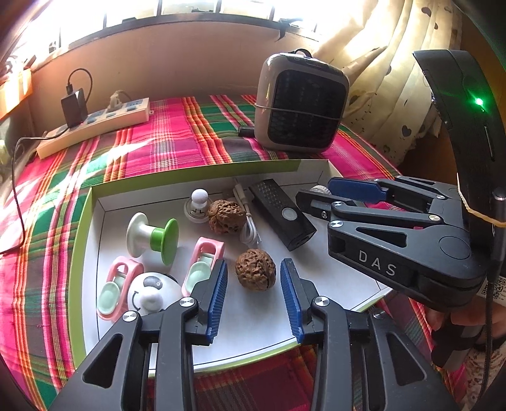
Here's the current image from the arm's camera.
Measured from the camera, the closer of the black remote and the power strip is the black remote.
The overall length of the black remote works out to 7cm.
The width across the black remote works out to 3cm.
The camera is separated from the white panda toy by 10cm.
